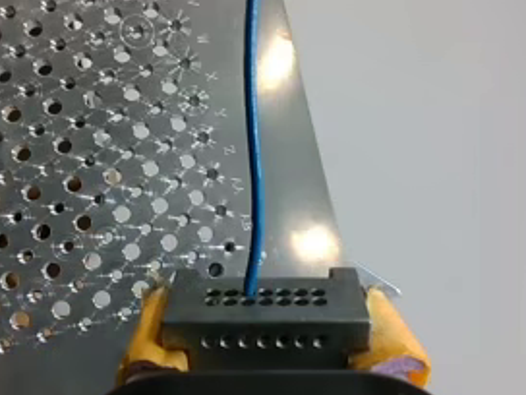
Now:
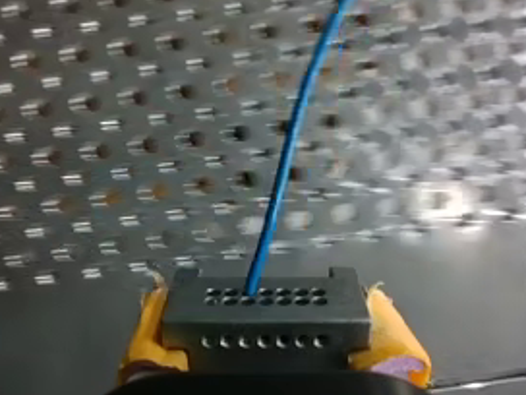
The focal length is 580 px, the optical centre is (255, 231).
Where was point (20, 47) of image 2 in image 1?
out of view
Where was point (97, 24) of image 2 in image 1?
out of view
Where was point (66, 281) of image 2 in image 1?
out of view
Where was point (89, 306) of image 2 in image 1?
out of view
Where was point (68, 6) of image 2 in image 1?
out of view
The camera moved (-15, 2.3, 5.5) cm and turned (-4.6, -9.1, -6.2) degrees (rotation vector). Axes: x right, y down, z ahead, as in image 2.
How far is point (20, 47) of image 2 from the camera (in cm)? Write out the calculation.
In image 1: out of view, so can't triangulate
Depth ≈ 24.0 cm
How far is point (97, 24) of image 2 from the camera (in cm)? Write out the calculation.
In image 1: out of view, so can't triangulate
Depth ≈ 24.1 cm
